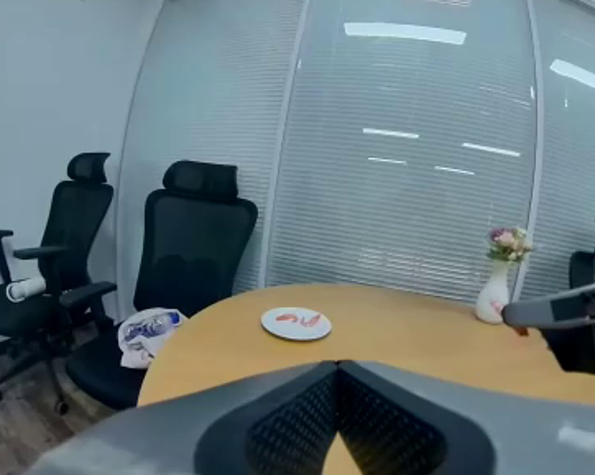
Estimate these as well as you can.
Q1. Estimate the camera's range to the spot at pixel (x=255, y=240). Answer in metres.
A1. About 1.099 m.

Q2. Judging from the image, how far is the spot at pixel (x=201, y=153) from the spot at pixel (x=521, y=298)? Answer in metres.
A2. About 1.577 m.

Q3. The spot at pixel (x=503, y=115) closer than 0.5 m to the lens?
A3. No.

